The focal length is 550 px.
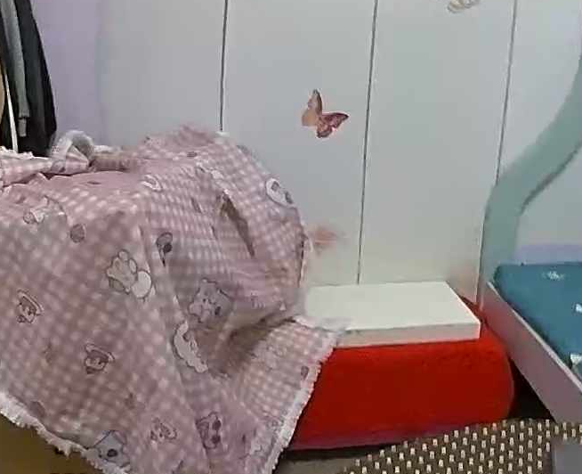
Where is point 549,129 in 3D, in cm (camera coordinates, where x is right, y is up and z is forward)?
(74.1, 34.2, 147.0)

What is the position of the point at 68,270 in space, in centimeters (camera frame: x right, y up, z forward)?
(-32.8, -3.7, 75.9)

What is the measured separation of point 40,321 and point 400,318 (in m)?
0.90

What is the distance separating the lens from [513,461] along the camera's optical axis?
39.1cm

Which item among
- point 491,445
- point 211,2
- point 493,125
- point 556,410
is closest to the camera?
point 491,445

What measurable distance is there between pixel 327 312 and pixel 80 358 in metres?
0.75

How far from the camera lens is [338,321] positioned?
135.2cm

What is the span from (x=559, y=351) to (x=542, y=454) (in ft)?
2.76

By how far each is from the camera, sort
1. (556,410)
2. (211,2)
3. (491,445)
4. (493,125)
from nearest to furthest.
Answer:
(491,445) → (556,410) → (211,2) → (493,125)

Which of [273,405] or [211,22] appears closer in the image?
[273,405]

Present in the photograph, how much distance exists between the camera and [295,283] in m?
1.27

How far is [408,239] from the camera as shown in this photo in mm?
1576

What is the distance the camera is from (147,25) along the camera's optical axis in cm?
137.2

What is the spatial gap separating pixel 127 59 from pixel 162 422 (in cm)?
100.4

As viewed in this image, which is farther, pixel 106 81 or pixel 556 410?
pixel 106 81

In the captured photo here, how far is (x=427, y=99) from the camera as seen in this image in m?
1.46

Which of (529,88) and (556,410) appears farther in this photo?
(529,88)

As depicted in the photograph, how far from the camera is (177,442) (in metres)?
0.79

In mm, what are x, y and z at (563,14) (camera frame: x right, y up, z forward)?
(755, 692, 1377)

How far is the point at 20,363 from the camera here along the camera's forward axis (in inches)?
31.37

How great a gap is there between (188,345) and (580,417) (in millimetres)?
805

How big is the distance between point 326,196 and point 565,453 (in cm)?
126.1

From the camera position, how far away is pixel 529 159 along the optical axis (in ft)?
4.90
